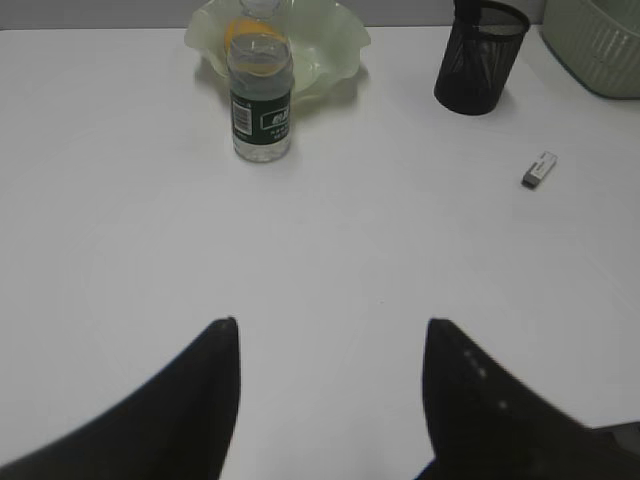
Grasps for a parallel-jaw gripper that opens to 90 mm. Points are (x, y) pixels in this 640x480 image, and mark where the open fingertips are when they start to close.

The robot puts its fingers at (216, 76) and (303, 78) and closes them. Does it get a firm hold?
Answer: Yes

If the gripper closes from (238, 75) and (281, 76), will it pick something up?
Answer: No

